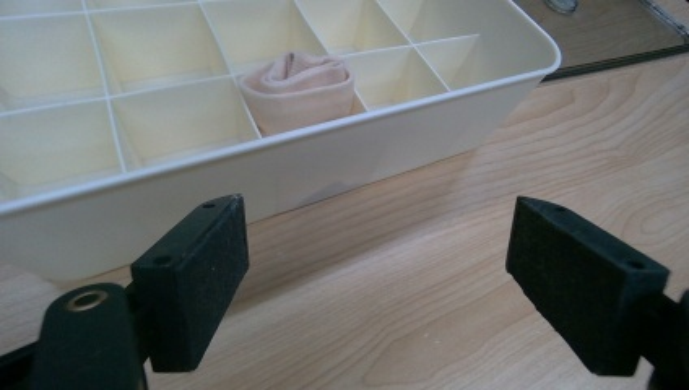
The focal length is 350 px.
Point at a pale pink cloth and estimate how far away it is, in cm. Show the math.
Location: (298, 91)
Edges: (247, 102), (351, 76)
Size in pixels = √((351 - 247)² + (102 - 76)²) = 107 px
Physical size ≈ 5.3 cm
Distance = focal length · physical size / size in pixels = 350 · 5.3 / 107 = 17.3 cm
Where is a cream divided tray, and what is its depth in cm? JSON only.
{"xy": [151, 101], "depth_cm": 16.9}
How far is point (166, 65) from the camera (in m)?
0.23
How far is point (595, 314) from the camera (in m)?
0.07
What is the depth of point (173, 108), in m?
0.18
